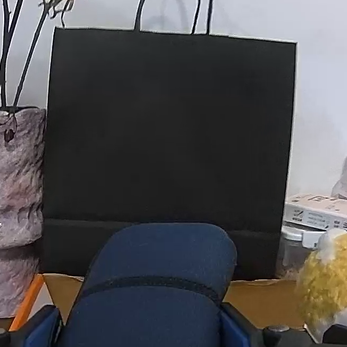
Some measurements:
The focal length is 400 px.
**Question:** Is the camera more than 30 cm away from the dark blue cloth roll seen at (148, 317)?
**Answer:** No.

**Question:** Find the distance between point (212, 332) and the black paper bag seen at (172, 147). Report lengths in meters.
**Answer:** It's about 0.285 m.

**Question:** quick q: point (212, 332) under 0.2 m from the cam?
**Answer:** Yes.

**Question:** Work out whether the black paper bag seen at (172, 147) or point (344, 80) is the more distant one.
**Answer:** It would be point (344, 80).

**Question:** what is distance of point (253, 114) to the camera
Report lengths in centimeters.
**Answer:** Approximately 39.2 cm.

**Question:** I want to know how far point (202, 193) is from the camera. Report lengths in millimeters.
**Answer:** Close to 404 mm.

